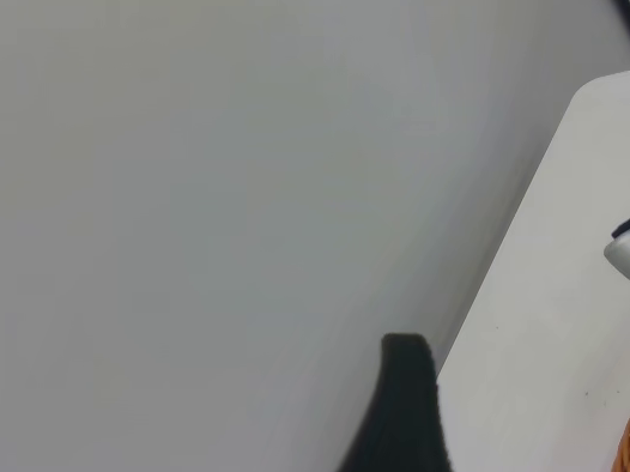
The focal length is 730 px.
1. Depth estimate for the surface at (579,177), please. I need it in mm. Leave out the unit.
856
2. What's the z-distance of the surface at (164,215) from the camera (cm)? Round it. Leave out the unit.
61
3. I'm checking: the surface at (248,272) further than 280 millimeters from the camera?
Yes.
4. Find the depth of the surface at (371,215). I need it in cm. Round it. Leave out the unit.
78
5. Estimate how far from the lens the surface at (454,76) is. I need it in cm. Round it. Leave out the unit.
87
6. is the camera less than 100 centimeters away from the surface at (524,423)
Yes.
